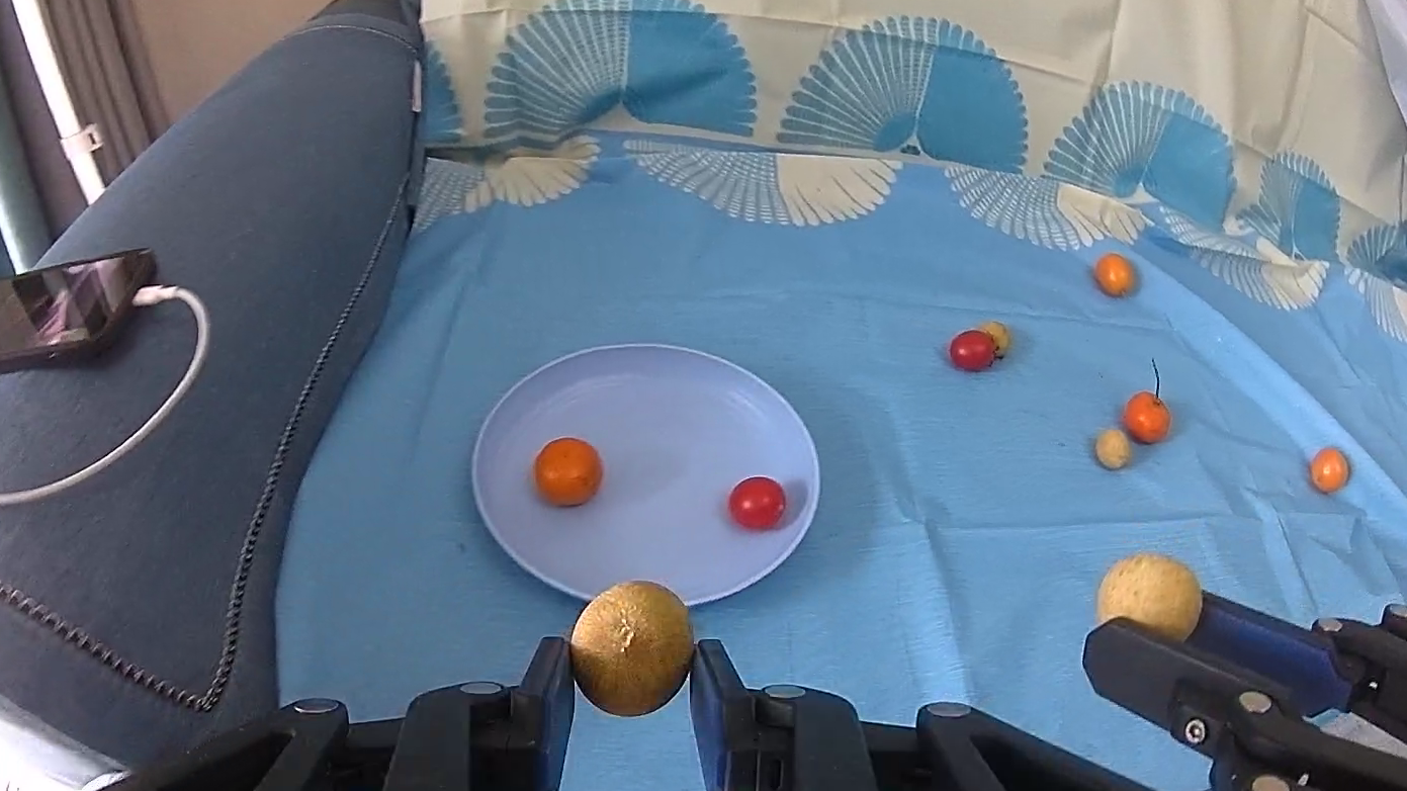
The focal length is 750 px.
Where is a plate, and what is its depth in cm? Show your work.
Pixel: (647, 407)
Endpoints: (471, 465), (821, 481)
Apparent size = sqrt((821 - 471)^2 + (481 - 465)^2) = 350 px
Actual size: about 20.0 cm
Distance from the camera = focal length * actual size / apparent size = 750 * 20.0 / 350 = 42.9 cm
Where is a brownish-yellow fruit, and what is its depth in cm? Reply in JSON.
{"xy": [632, 646], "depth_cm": 13.8}
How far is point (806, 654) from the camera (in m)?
0.38
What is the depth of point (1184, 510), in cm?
43.0
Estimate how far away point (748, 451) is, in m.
0.45
